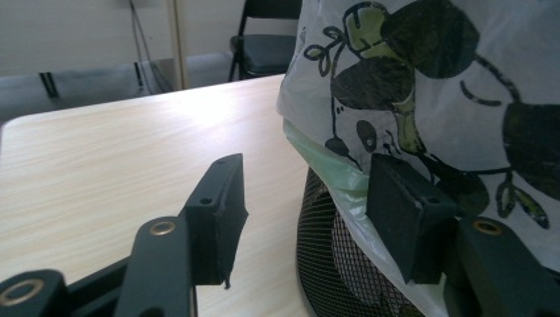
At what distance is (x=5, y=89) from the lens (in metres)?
1.490

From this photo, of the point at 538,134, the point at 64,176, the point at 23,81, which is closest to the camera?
the point at 538,134

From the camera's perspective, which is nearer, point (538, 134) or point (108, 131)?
point (538, 134)

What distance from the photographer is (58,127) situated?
1.170ft

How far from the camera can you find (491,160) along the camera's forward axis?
73 millimetres

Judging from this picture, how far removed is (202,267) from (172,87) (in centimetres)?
175.5

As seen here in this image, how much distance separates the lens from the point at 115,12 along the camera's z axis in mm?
1233

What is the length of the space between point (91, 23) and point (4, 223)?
127.9cm

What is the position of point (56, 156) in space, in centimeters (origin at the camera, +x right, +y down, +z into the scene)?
(-25.2, -0.3, 32.0)

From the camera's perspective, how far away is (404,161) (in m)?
0.094

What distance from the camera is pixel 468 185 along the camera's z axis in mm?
80

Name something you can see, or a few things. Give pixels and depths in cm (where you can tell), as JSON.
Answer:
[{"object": "pale green bag", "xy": [326, 176], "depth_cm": 12.1}, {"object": "mesh", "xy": [330, 258]}, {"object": "panda bag", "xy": [428, 79]}]

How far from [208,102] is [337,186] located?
14.38 inches

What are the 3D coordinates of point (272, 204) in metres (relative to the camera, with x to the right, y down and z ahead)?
(-0.008, 0.049, 0.309)

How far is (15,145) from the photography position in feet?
1.061

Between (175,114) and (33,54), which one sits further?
(33,54)

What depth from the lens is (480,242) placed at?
0.062 metres

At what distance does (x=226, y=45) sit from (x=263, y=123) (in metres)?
1.366
